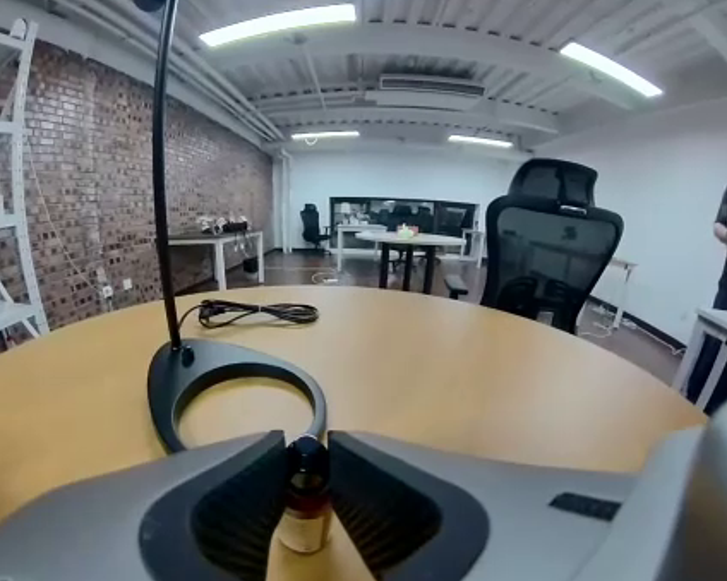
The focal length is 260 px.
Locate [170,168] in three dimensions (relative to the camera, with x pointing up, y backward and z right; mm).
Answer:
(1400, -2191, -2050)

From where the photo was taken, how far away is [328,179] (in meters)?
5.136

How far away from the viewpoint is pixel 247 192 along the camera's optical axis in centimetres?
427.6

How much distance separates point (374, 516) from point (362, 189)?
18.371ft

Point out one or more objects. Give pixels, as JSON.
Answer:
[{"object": "small bottle", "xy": [300, 513]}]

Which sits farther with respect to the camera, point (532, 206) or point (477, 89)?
point (477, 89)

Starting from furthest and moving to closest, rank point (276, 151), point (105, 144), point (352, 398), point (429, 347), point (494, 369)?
point (276, 151) → point (105, 144) → point (429, 347) → point (494, 369) → point (352, 398)

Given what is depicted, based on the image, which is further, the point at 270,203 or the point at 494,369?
the point at 270,203

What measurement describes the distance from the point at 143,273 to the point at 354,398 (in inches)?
105.70

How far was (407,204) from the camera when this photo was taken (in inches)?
211.06

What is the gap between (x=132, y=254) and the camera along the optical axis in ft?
5.806

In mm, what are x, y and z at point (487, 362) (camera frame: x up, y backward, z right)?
(-93, -334, 166)

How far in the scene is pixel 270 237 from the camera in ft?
17.511

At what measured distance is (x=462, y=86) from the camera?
9.885 ft

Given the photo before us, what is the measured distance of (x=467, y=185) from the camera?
5.347 meters

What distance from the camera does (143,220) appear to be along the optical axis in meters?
1.874

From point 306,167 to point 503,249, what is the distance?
5087mm

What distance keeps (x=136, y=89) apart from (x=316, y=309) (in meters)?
2.982
